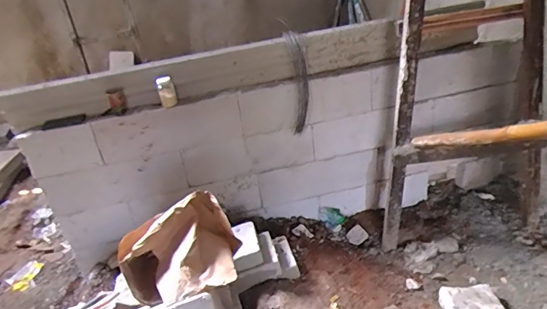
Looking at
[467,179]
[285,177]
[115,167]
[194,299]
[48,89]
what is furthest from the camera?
[467,179]

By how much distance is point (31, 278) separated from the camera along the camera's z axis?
2144 millimetres

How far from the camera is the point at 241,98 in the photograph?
1.751m

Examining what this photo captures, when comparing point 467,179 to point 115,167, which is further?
point 467,179

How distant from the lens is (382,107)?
1879mm

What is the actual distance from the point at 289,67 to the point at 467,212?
1.143 metres

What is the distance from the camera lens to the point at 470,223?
201.6cm

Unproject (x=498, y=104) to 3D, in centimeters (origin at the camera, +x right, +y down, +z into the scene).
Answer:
(107.6, -23.7, 201.5)

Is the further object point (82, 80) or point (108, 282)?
point (108, 282)

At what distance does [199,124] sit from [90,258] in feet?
2.997

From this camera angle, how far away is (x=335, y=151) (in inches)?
81.16

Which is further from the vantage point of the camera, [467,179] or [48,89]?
[467,179]

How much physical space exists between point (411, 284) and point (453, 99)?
852 mm

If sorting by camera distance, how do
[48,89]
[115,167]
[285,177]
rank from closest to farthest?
[48,89]
[115,167]
[285,177]

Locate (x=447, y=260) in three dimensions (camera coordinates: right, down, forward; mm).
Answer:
(764, 462, 1852)

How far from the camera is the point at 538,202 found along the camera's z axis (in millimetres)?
1939

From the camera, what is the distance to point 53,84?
156.9 cm

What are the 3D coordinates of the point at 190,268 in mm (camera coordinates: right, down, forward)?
(-246, 336, 1251)

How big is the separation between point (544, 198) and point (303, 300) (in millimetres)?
1210

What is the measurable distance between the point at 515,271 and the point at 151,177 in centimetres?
157.5

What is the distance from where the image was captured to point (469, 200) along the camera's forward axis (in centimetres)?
213.7

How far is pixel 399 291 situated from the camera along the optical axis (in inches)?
68.95

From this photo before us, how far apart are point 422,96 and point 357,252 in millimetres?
768
